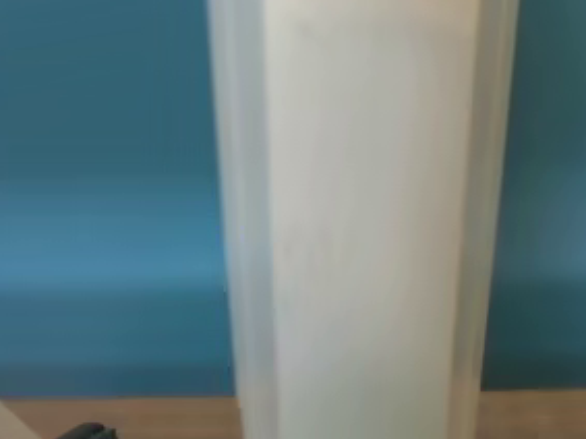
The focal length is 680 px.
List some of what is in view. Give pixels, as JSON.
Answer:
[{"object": "white pipette", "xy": [361, 218]}]

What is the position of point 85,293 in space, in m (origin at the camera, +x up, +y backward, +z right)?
(-0.010, -0.099, -0.028)

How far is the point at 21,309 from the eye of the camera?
0.330 feet

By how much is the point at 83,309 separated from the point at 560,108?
7.0cm

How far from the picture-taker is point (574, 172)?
0.276ft

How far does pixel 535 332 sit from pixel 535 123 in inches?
1.16

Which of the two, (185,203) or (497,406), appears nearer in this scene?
(185,203)

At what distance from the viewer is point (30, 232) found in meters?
0.097

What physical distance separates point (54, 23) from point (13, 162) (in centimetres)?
1.9

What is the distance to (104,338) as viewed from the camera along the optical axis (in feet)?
0.330

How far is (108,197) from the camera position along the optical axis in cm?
9.3

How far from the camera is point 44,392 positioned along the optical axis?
0.105 meters

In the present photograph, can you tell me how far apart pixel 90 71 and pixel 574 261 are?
67 mm

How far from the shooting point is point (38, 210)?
0.313 feet

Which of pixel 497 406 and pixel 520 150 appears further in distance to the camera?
pixel 497 406

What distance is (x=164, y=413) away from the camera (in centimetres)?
36.0

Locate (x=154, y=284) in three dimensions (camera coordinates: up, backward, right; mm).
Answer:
(-9, -97, -18)
